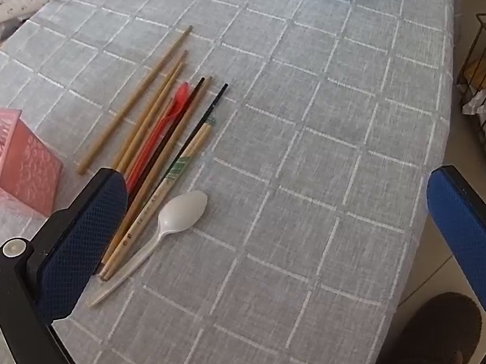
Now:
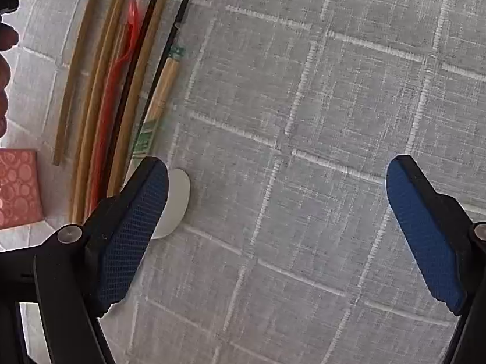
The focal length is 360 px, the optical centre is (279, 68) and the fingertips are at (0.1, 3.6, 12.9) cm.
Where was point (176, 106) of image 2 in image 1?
[204, 153]
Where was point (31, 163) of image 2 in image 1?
[54, 171]
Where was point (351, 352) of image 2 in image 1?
[311, 328]
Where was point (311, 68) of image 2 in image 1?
[293, 145]
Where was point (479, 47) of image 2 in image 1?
[390, 144]
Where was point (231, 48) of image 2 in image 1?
[246, 127]
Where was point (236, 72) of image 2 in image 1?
[247, 141]
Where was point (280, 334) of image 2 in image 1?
[257, 315]
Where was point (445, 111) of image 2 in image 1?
[369, 174]
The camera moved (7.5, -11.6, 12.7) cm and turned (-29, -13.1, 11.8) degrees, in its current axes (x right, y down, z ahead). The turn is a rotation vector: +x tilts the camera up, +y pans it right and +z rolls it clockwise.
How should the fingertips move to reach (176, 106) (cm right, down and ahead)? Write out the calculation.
In image 1: (204, 153)
Lens distortion: small
With the camera's turn undone = (204, 153) rotated by (29, 13.1, -11.8) degrees = (288, -28)
Shift in y = -28 - 106 = -134 px
Pixels from centre = -28 - 68 = -96 px
Depth = (focal length * move down - pixels from centre * move ahead) / shift = (360 * (-11.6) - (-96) * 12.7) / (-134) = (-4176 - (-1219.2)) / (-134) = -2956.8 / (-134) = 22.1 cm
Right of the camera: about -6.6 cm
Down from the camera: about 2.4 cm
From the fingertips = (right, down, depth) - fingertips = (-6.6, 2.4, 22.1) - (0.1, 3.6, 12.9) = (-6.7, -1.2, 9.2) cm
If I closed now, would that point be between the fingertips? no
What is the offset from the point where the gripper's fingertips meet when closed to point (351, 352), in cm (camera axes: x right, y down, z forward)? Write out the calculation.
In image 1: (311, 328)
Lens distortion: too large to triangulate
Depth: about 16.8 cm
Right of the camera: about 4.5 cm
Down from the camera: about 17.7 cm
From the fingertips = (right, down, depth) - fingertips = (4.5, 17.7, 16.8) - (0.1, 3.6, 12.9) = (4.4, 14.1, 3.9) cm
If I closed now, would that point be between the fingertips? no
